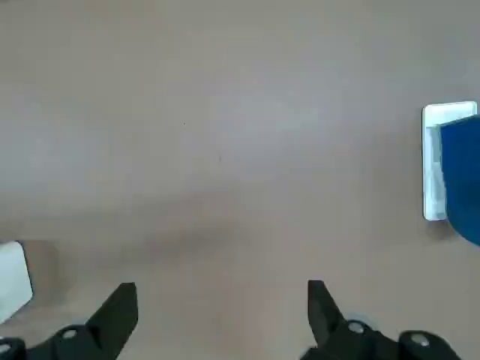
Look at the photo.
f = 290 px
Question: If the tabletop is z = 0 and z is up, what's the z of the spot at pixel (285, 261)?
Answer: 0.000m.

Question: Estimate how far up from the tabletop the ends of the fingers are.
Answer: 0.444m.

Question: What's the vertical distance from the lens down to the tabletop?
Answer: 0.592m.

